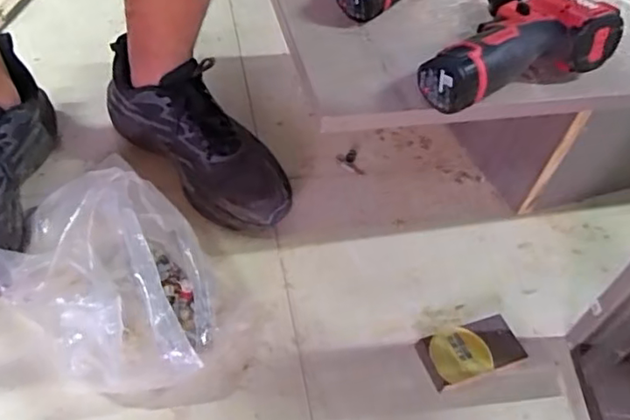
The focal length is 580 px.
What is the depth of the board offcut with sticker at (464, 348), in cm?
56.1
